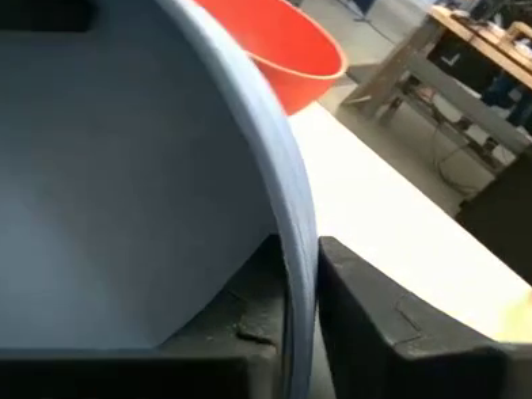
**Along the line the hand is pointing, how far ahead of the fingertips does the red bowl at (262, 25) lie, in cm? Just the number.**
33.2

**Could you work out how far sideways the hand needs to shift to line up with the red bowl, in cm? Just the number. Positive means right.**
-1.7

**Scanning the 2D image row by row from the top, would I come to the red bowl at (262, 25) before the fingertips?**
yes

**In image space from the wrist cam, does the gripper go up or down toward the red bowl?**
up

